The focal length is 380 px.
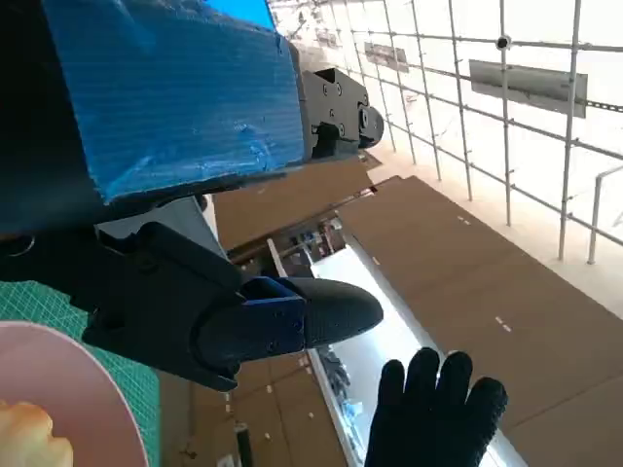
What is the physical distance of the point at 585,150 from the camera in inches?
96.43

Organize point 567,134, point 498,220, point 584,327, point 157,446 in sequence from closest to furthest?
point 157,446 < point 584,327 < point 567,134 < point 498,220

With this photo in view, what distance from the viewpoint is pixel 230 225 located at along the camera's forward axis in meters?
3.831

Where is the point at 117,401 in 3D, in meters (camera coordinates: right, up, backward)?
(-0.150, -0.129, -0.294)

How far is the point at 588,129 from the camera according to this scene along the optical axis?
2357 mm

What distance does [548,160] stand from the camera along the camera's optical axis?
2.749m

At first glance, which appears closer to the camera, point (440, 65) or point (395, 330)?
point (395, 330)

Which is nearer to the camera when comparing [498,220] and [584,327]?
[584,327]

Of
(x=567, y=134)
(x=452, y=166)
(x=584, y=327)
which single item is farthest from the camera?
(x=452, y=166)

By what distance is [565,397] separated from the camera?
69.22 inches

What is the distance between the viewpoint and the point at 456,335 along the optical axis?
2.195 metres

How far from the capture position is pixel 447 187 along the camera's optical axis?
387.2 centimetres

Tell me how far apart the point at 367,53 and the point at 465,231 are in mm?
2642

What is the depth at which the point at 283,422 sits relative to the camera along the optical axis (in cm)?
208.4

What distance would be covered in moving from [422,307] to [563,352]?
0.770m

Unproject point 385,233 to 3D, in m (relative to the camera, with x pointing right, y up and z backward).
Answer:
(0.618, 0.023, -3.133)

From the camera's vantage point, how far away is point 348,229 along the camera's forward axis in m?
3.301

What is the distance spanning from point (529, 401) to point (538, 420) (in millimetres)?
93

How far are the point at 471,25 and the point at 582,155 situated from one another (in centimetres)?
124.4

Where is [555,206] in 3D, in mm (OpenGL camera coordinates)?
(1854, 220, -2866)

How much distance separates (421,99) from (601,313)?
2.646 meters

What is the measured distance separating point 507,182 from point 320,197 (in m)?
1.682

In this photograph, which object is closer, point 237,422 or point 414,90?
point 237,422
